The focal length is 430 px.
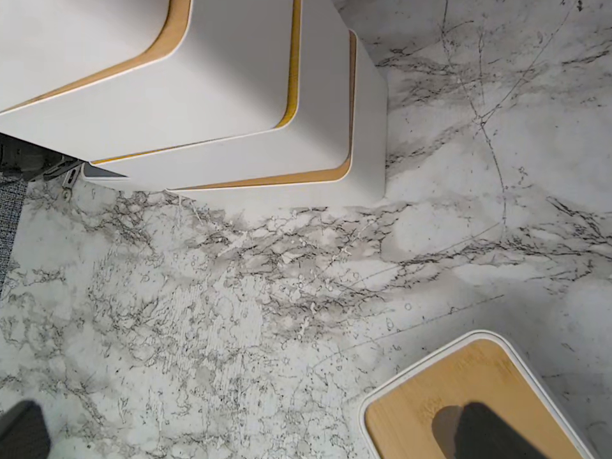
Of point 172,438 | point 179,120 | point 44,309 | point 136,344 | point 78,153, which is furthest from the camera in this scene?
point 44,309

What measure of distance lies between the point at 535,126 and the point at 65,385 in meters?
0.646

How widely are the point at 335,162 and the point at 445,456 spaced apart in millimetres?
204

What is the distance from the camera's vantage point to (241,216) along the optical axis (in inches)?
19.68

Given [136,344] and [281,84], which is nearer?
[281,84]

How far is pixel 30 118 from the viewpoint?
25.5 cm

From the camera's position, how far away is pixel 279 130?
0.871 ft

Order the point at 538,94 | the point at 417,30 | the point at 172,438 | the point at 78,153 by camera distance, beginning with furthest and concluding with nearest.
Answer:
the point at 172,438 → the point at 417,30 → the point at 538,94 → the point at 78,153

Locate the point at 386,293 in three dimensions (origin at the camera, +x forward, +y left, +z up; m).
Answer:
(0.412, -0.070, -0.053)

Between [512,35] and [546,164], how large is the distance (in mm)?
116

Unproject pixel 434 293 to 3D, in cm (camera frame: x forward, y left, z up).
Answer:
(39.4, -10.7, -4.9)

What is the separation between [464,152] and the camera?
40.0cm

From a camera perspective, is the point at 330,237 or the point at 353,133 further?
the point at 330,237

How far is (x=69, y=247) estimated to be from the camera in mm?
650

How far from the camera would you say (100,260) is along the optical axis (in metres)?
0.606

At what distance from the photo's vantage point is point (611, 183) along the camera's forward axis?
35.0cm

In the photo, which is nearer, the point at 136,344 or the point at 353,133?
the point at 353,133

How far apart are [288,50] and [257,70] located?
0.145 feet

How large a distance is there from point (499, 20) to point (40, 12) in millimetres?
387

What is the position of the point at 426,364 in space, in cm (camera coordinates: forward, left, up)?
(33.2, -8.4, -8.9)

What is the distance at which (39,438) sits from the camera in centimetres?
9.2

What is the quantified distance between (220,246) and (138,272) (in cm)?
14.1

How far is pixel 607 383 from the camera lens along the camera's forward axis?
335mm
